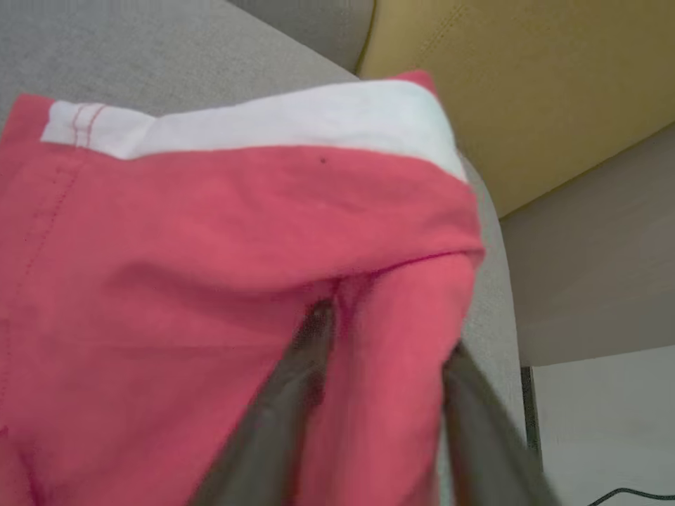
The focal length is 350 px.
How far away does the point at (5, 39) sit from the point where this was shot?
approximately 161mm
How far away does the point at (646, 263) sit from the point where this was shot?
approximately 356mm
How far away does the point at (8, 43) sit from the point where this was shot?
approximately 161mm
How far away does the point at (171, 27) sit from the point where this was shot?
approximately 217mm
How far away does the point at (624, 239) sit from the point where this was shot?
approximately 385mm
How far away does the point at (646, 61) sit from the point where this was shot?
approximately 299mm
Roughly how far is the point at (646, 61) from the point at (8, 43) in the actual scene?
approximately 458mm
